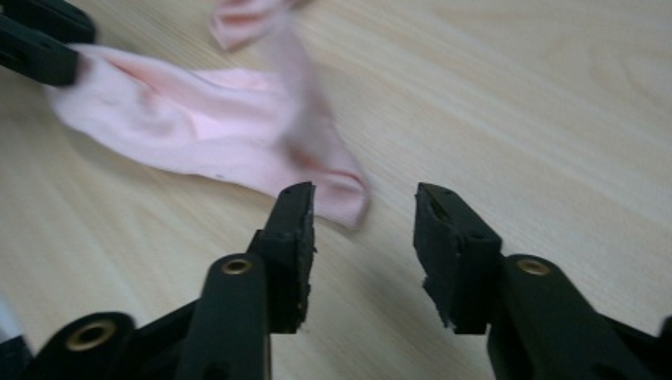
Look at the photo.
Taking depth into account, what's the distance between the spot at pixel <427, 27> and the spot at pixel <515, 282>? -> Around 7 inches.
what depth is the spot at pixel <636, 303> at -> Around 5 inches.
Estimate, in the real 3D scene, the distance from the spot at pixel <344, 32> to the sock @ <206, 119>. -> Around 4 inches.
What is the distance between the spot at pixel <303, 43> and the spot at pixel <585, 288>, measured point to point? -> Around 7 inches.
